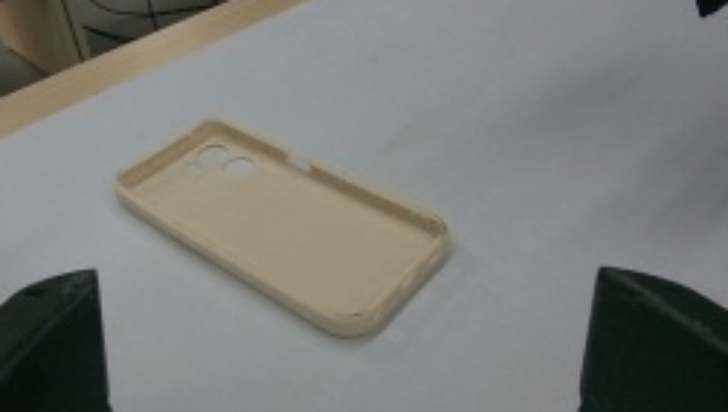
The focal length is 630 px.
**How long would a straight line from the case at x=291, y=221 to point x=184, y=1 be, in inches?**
I get 76.5 inches.

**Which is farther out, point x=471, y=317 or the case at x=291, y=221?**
That's the case at x=291, y=221.

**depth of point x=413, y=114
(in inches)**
Around 15.6 inches.

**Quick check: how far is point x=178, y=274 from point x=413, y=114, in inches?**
About 7.1 inches.

